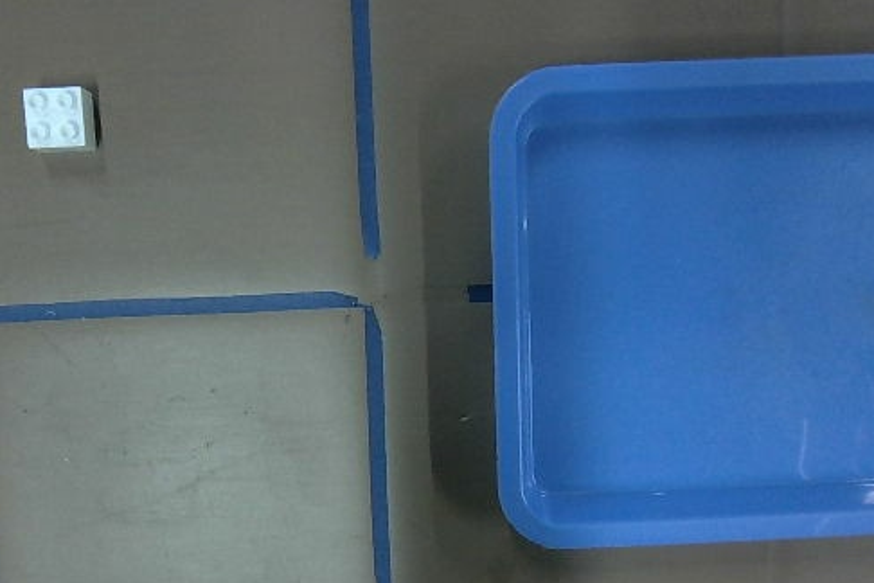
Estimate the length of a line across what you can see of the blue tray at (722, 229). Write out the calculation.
Physical size ≈ 26.5 cm
Opposite edges: (717, 61), (730, 540)
Apparent size = √((730 − 717)² + (540 − 61)²) = 479 px
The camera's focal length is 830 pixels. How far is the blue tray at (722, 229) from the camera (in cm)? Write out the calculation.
Distance from the camera = focal length × physical size ÷ apparent size = 830 × 26.5 ÷ 479 = 45.9 cm
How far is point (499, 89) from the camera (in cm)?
47.4
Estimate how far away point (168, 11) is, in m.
0.468
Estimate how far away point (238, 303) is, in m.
0.489
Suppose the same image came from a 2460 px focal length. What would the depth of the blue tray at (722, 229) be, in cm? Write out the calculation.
Distance from the camera = focal length × physical size ÷ apparent size = 2460 × 26.5 ÷ 479 = 136.1 cm
